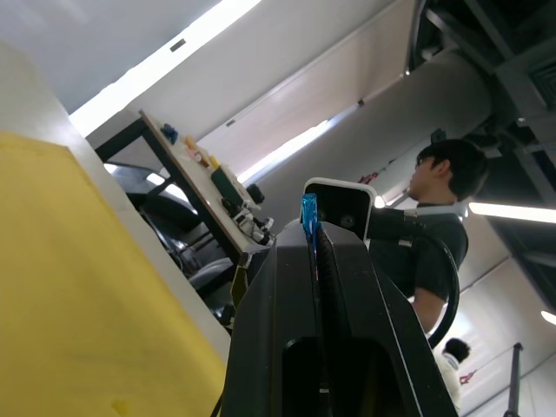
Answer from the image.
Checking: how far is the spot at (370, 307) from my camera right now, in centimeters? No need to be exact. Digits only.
6
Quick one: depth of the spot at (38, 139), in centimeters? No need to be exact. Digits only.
54
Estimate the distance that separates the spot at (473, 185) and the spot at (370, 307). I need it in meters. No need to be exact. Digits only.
1.34
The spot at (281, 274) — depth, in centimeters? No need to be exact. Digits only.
7
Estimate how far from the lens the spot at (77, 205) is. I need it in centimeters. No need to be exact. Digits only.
49
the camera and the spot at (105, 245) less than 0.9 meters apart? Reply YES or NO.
YES
